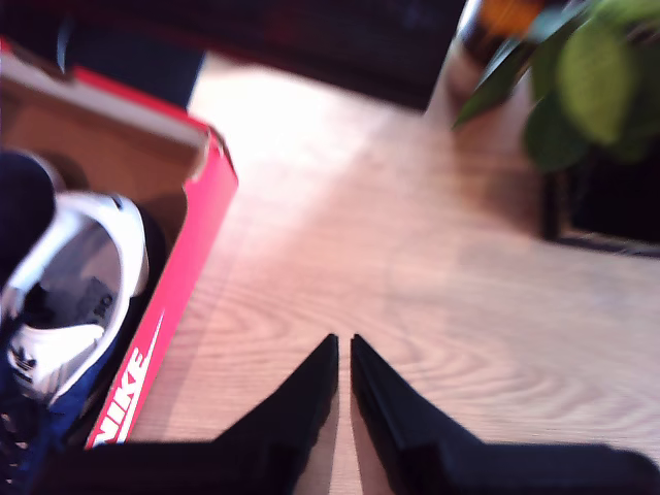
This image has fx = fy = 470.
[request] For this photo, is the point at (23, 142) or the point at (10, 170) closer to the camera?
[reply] the point at (10, 170)
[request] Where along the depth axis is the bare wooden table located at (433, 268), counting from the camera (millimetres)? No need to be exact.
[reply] 364 millimetres
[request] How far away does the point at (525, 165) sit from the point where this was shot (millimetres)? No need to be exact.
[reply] 380 millimetres
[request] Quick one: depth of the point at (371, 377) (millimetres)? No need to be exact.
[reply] 102 millimetres
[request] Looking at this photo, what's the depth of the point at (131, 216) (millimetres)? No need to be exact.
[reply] 288 millimetres
